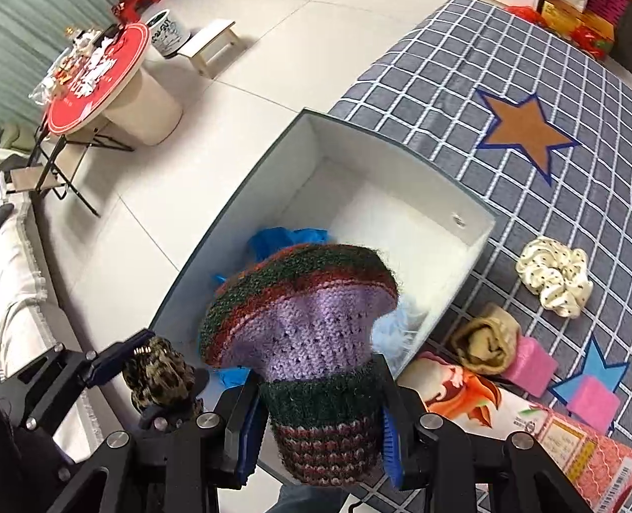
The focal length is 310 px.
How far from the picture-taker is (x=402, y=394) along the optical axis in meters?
0.087

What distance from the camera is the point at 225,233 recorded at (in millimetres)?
284

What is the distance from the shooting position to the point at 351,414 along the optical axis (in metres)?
0.082

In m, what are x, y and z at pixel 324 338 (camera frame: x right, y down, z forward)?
(0.003, 0.024, 0.086)

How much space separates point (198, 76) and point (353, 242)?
1506mm

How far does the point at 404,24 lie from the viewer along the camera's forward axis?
1.086 m

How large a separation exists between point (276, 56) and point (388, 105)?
115.6cm

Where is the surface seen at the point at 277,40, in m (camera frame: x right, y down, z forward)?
(-0.192, -1.073, 1.241)

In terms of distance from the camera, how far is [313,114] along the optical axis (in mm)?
270

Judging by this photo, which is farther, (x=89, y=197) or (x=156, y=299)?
(x=89, y=197)

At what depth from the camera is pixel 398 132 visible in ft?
1.142

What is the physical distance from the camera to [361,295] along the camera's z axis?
3.57 inches

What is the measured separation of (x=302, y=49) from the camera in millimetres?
1178

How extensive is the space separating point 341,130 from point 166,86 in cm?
163.9

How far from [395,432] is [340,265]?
5.1 cm

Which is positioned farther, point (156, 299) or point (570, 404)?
point (156, 299)

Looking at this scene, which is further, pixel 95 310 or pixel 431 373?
pixel 95 310

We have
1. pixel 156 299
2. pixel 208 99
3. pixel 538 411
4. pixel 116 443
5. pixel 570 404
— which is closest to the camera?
pixel 116 443

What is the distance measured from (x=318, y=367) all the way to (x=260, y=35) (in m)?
1.720

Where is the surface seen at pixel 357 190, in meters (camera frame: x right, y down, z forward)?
(0.047, -0.075, 0.340)

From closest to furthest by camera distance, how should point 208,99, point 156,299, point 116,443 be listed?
point 116,443
point 156,299
point 208,99

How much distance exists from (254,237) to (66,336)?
1.298m

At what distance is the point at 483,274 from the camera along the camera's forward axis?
0.953 feet
